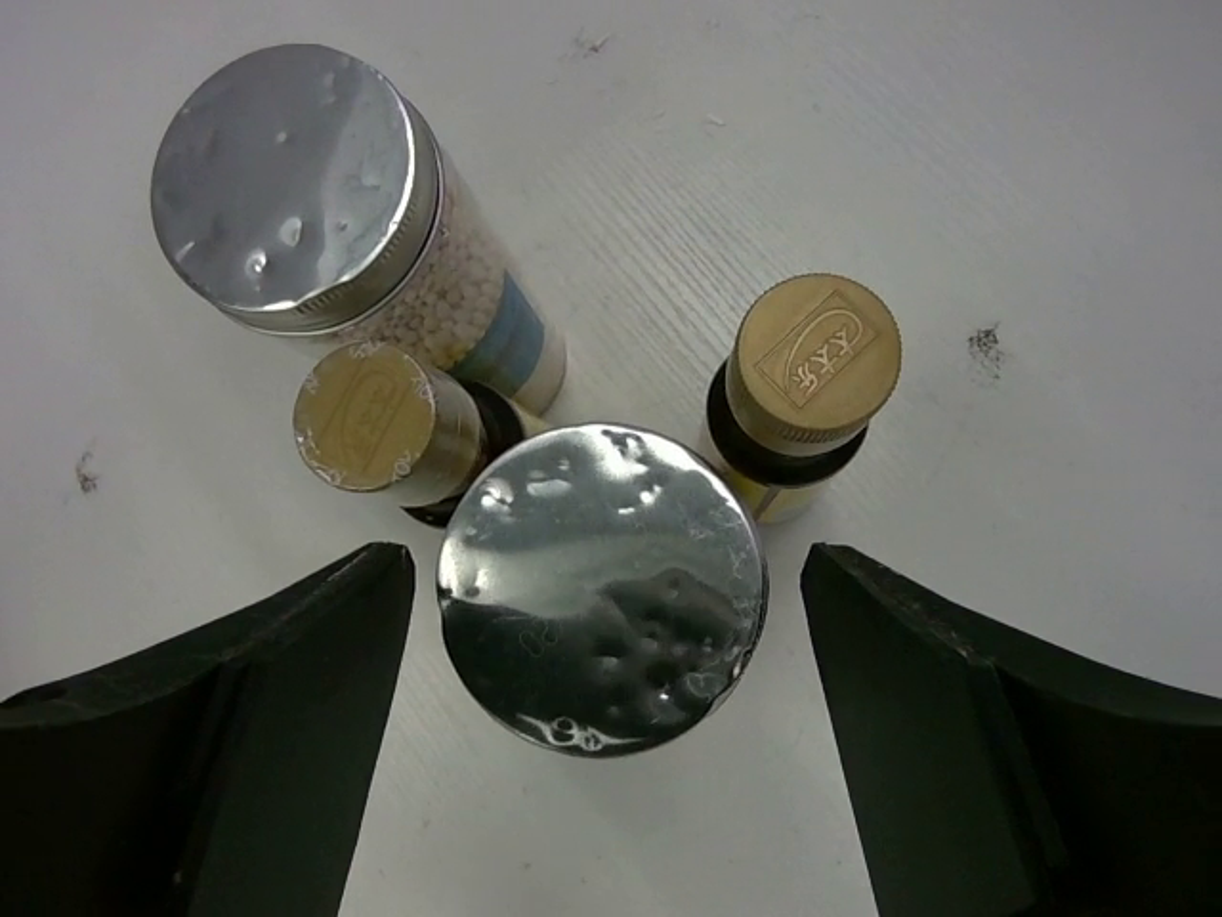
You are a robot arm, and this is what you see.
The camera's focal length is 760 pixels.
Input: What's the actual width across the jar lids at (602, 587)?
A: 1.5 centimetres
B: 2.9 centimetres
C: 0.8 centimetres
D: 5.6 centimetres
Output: D: 5.6 centimetres
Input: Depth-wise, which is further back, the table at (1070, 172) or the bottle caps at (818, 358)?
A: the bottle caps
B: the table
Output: B: the table
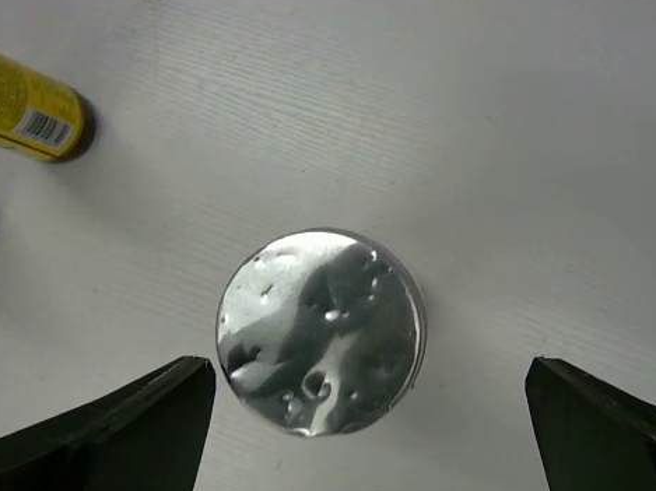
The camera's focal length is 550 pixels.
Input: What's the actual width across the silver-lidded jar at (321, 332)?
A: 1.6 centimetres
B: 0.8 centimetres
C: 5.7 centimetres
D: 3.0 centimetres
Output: C: 5.7 centimetres
